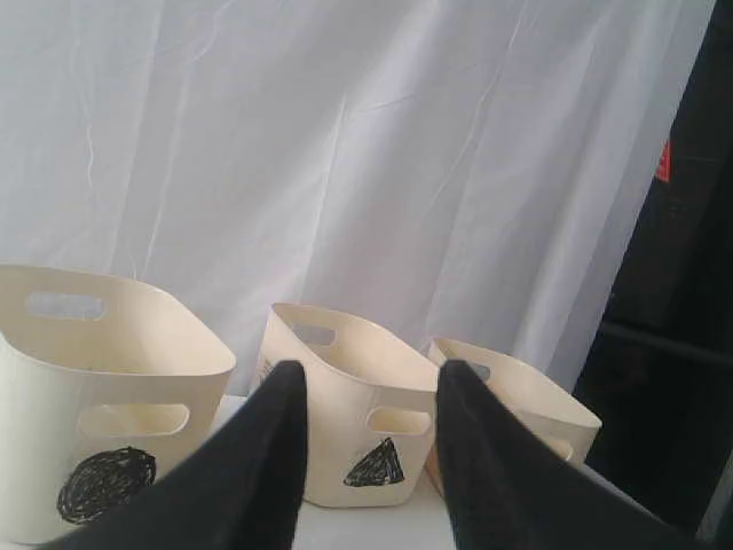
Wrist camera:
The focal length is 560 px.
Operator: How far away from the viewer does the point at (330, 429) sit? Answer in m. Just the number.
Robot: 0.544
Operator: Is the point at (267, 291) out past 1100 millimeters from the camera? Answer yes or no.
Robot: no
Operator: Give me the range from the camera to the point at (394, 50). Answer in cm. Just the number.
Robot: 79.1
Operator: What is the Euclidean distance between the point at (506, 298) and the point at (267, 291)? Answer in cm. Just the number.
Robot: 41.8
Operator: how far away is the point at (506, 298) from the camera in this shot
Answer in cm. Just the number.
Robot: 97.4
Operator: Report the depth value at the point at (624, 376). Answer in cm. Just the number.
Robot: 138.3
